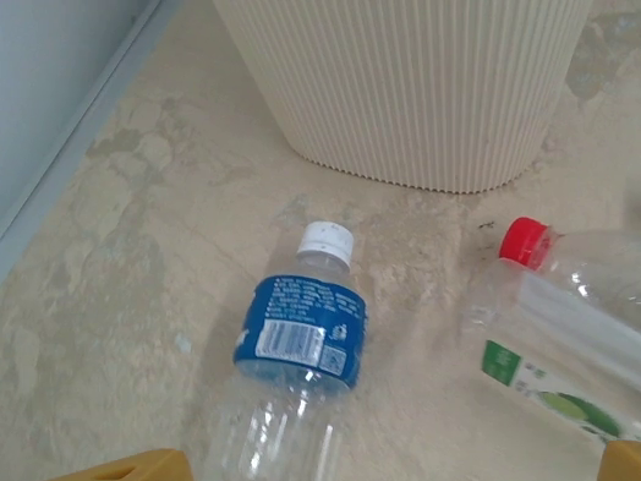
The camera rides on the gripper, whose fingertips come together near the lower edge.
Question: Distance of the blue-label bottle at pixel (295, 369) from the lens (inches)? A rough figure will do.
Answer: 9

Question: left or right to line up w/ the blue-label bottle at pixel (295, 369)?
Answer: left

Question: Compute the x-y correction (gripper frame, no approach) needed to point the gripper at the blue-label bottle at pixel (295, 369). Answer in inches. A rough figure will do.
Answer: left by 2, down by 2

